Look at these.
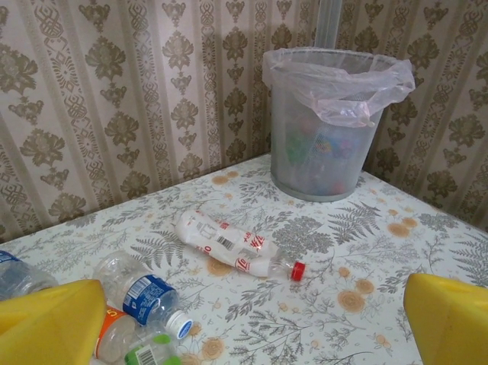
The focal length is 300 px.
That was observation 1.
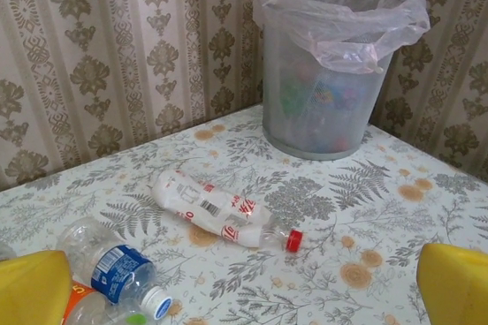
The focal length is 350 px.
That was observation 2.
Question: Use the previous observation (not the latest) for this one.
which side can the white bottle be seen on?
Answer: left

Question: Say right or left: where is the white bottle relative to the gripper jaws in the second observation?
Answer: left

